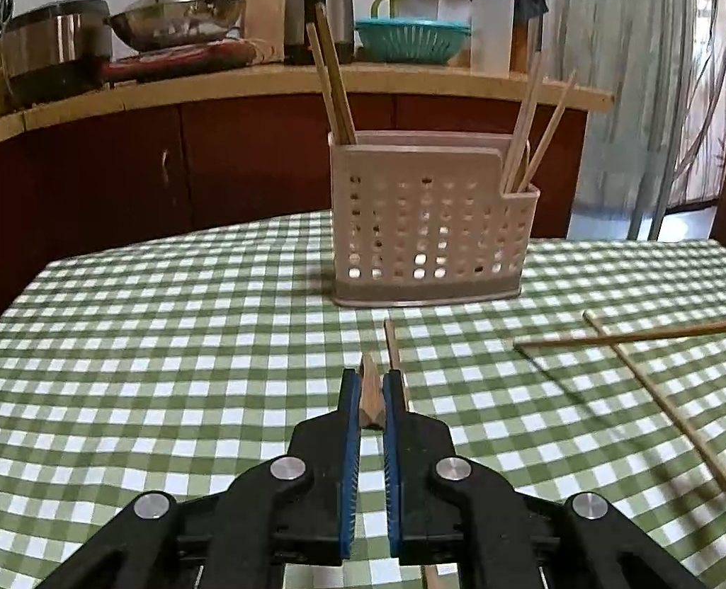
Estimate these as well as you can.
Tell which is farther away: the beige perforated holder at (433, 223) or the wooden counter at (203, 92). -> It would be the wooden counter.
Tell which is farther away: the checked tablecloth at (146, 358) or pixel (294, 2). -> It would be pixel (294, 2).
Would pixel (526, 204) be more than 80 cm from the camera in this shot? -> No
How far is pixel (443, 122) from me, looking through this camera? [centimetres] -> Approximately 69.7 cm.
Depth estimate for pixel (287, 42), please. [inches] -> Its depth is about 30.2 in.
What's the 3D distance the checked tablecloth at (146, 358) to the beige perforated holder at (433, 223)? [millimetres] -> My estimate is 265 mm.
